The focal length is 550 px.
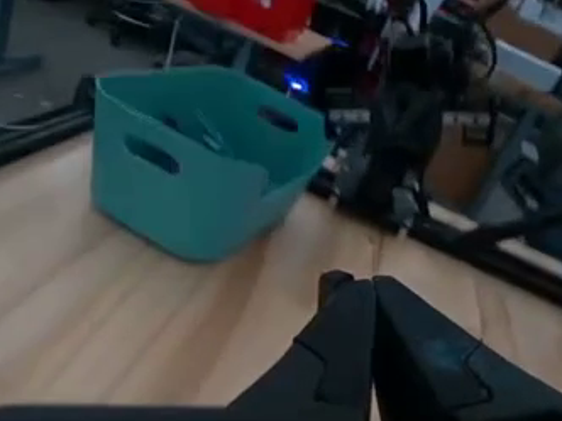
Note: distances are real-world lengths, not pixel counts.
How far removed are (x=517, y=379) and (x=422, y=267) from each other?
674 millimetres

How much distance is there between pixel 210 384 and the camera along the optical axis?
424 millimetres

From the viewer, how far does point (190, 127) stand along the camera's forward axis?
68.4 centimetres

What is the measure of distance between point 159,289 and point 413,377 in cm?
44.3

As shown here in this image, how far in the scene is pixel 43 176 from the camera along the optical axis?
0.587 meters

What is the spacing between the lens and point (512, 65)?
2.089 meters

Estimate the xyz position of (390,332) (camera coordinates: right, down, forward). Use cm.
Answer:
(1.7, 1.9, 8.5)

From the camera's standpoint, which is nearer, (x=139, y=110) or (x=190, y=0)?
(x=139, y=110)

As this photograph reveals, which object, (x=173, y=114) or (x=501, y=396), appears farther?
(x=173, y=114)

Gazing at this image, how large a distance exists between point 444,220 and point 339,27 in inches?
92.21

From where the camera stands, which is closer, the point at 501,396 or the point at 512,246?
the point at 501,396

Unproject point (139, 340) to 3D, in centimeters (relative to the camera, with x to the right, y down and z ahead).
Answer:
(-10.9, 10.1, 43.6)

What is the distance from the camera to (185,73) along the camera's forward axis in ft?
2.078

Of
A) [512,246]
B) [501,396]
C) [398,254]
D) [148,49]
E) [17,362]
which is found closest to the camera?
[501,396]

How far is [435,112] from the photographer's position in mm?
575

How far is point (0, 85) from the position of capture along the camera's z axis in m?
2.827

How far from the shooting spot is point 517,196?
2817 millimetres

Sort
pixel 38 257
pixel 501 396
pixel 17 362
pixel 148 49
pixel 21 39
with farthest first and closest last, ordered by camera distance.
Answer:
pixel 148 49, pixel 21 39, pixel 38 257, pixel 17 362, pixel 501 396

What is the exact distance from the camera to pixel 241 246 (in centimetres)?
58.8

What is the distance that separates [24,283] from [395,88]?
40.9cm

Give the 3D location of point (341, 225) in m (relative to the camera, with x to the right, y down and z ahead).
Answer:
(0.083, 0.021, 0.746)

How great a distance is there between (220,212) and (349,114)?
20.8cm

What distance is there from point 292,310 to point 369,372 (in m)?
0.479
